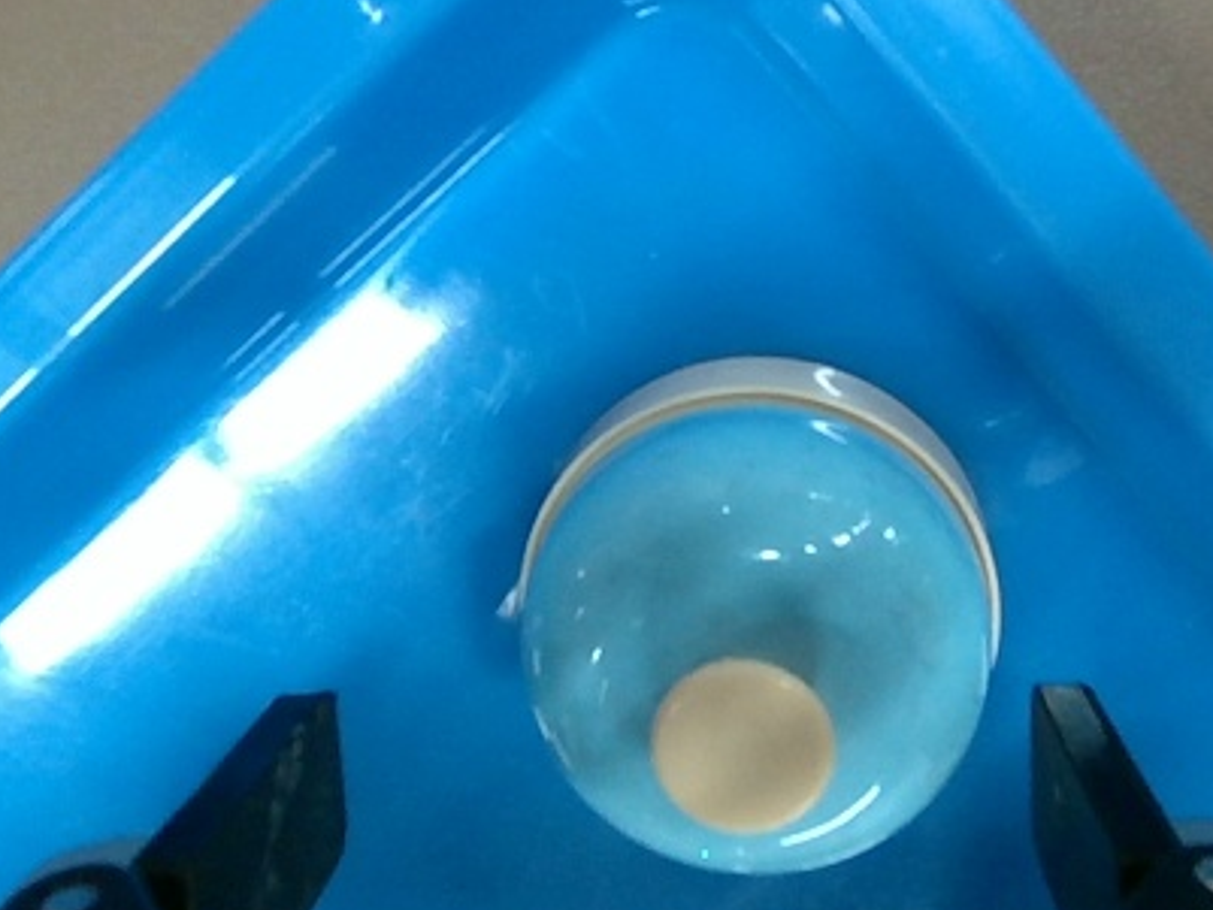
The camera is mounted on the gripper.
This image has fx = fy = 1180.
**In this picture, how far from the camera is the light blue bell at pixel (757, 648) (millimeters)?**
129 mm

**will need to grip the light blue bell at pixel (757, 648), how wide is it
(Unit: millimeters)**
57 mm

